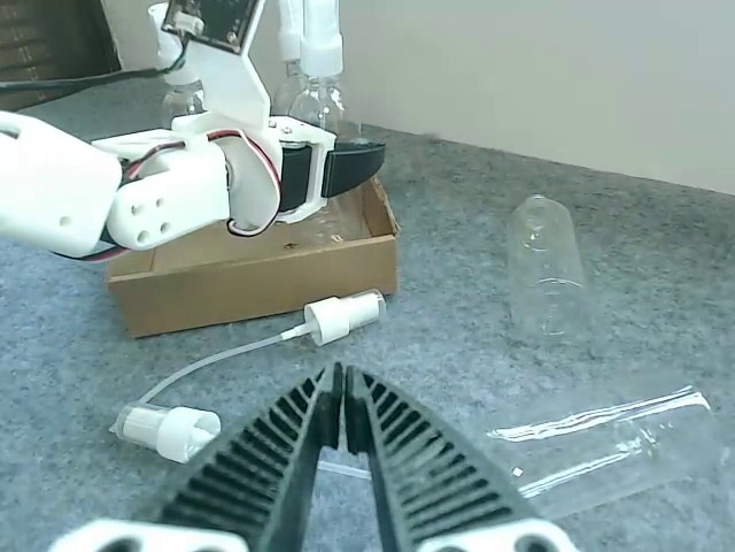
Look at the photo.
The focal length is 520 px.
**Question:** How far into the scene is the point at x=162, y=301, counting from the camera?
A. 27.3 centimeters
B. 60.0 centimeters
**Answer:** A

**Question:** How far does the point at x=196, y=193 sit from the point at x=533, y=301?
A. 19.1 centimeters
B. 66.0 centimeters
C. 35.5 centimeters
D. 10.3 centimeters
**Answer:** A

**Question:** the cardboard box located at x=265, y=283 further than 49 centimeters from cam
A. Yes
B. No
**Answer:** B

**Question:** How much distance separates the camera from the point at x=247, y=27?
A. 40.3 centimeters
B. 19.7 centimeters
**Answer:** B

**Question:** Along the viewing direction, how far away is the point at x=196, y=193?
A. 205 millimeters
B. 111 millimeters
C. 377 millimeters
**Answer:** A

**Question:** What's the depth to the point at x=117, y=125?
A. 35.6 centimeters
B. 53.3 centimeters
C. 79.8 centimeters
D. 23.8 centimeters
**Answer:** B

